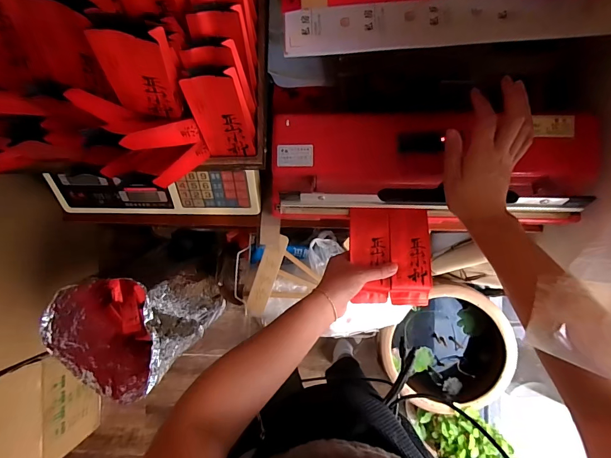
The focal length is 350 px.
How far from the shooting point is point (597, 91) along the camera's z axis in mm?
495

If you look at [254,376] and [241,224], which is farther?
[241,224]

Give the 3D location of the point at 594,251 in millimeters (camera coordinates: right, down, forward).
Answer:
(276, 22, 356)

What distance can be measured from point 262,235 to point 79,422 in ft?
3.65

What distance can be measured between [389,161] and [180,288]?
0.69m

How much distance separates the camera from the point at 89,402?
119.8 cm

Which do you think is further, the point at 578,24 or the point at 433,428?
the point at 433,428

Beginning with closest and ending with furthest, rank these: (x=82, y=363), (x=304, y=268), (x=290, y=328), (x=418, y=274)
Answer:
(x=290, y=328), (x=418, y=274), (x=304, y=268), (x=82, y=363)

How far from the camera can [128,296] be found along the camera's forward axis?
3.495 ft

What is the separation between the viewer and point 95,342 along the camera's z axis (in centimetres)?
101.7

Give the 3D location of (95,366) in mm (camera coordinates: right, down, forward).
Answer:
(-577, 376, 930)

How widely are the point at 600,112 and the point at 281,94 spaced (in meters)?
0.44

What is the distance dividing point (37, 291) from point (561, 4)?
138.0 centimetres

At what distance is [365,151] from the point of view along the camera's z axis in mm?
490

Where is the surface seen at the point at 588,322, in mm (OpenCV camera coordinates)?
(234, 78, 308)

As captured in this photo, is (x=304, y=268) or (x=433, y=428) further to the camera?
(x=433, y=428)

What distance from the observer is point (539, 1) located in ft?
1.35

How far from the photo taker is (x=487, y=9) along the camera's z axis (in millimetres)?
415

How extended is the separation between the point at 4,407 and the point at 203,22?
3.719ft

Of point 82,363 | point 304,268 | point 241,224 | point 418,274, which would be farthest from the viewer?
point 82,363

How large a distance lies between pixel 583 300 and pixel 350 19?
14.87 inches

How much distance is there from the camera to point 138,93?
32.1 cm

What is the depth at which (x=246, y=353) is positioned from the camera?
0.39 metres
